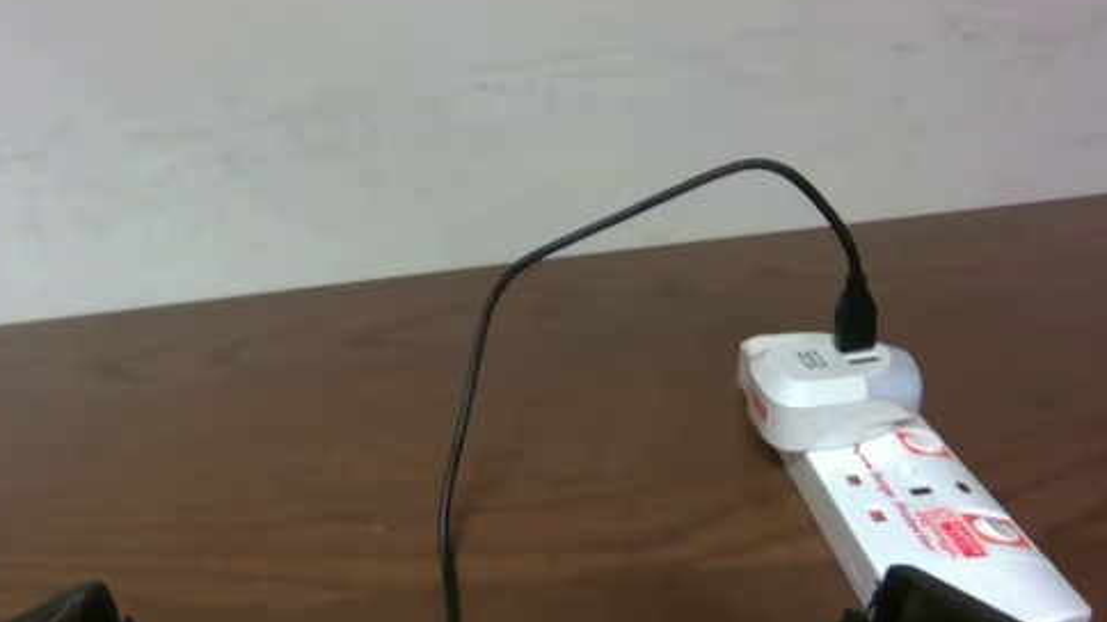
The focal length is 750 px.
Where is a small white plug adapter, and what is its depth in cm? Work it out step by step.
Position in the image: (831, 399)
Endpoints: (830, 337), (830, 447)
Apparent span = 447 - 337 = 110 px
Real span ≈ 5.0 cm
Depth = focal length · real span / apparent span = 750 · 5.0 / 110 = 34.1 cm
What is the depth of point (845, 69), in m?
0.533
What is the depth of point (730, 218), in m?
0.596
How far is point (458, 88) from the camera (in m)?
0.550
